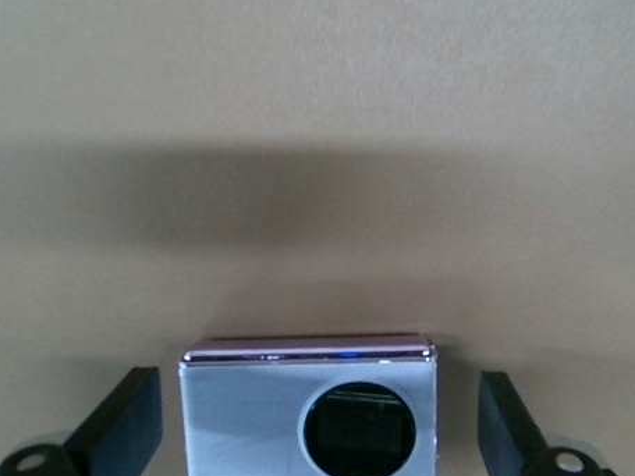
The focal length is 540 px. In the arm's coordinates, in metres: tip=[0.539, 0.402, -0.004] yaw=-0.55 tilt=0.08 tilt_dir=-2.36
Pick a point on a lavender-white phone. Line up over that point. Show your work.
Lavender-white phone: at (254, 437)
Spot straight below the gripper: (321, 382)
Offset right in the image ≈ -0.019 m
Offset up in the image ≈ -0.011 m
Image right, in the arm's axes = (cos(yaw), sin(yaw)) = (cos(-0.55), sin(-0.55)) = (0.853, -0.523)
Image up, in the arm's axes = (-sin(yaw), cos(yaw)) = (0.523, 0.853)
Move = offset right · image right + offset up · image up = -0.019 · (0.853, -0.523) + (-0.011) · (0.523, 0.853) = (-0.022, 0.001) m
New position = tip + move = (0.539, 0.402) + (-0.022, 0.001) = (0.517, 0.403) m
Length of the move = √((-0.022)² + 0.001²) = 0.022 m
Lined up to begin with (within 0.02 m)? 0.022 ≥ 0.02, so no
